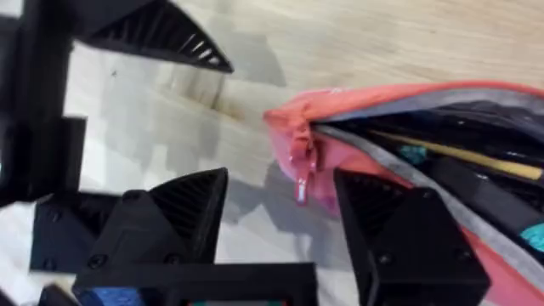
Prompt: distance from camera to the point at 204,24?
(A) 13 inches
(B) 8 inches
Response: (A)

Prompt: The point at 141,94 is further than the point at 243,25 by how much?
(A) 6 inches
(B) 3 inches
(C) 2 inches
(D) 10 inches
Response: (C)

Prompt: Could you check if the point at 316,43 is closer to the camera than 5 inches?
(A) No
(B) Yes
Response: (A)

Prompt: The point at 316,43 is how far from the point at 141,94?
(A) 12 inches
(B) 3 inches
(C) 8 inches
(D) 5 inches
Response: (C)

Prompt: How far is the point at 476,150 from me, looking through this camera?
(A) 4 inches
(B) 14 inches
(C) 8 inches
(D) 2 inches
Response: (C)

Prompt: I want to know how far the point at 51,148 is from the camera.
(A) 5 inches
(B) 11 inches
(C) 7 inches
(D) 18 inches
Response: (C)

